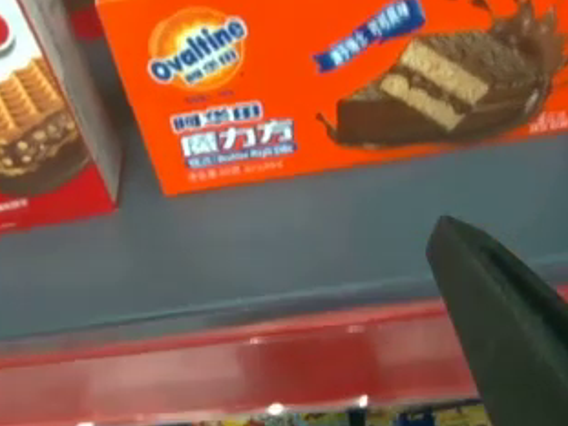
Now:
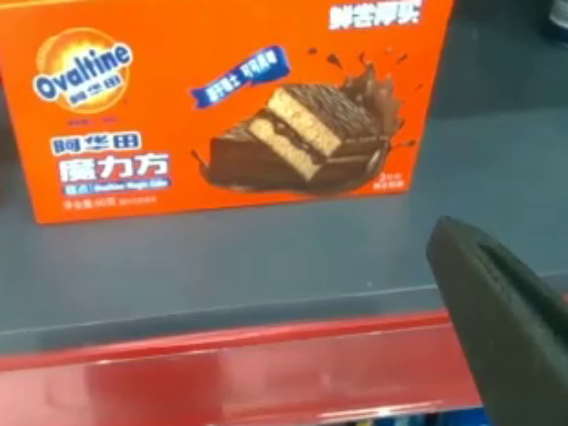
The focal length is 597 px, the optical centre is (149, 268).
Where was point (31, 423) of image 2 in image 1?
[173, 396]
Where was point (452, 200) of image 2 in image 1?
out of view
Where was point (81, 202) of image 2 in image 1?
[205, 173]
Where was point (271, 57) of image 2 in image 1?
[402, 9]
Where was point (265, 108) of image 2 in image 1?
[398, 64]
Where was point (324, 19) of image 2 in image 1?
out of view
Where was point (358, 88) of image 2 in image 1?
[511, 29]
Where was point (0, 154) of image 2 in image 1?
[123, 119]
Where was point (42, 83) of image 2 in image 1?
[157, 66]
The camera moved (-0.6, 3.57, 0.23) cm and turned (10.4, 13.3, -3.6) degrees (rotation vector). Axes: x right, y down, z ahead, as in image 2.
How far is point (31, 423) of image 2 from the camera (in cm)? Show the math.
Same point in image 1: (173, 396)
Lens distortion: small
With the camera's turn undone = (173, 396) rotated by (-10.4, -13.3, 3.6) degrees = (17, 516)
Shift in y = 516 - 423 = 93 px
Pixels from centre = 516 - 268 = 248 px
Depth = (focal length · move down - pixels from centre · move ahead) / shift = (597 · 3.57 - 248 · 0.23) / 93 = (2131.29 - 57.04) / 93 = 2074.25 / 93 = 22.3 cm
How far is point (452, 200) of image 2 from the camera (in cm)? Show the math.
Same point in image 1: out of view, so can't triangulate
Depth by eye ≈ 27.0 cm
